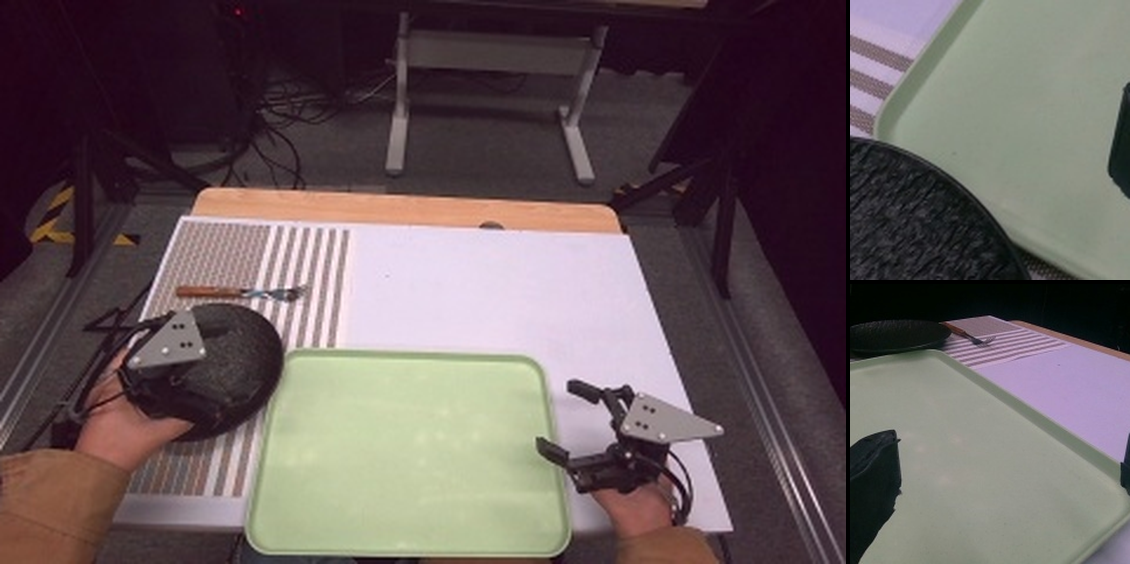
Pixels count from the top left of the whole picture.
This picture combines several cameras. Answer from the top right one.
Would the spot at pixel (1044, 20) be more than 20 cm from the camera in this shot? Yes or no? Yes
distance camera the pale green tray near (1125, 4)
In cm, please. I'd estimate 26.8 cm.
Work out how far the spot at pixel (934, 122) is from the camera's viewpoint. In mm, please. That's 228 mm.
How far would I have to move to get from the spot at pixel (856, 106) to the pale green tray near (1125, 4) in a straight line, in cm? Just about 17.3 cm.
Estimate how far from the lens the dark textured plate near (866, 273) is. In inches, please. Close to 7.2 in.
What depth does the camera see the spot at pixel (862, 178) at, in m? The camera is 0.196 m from the spot at pixel (862, 178).
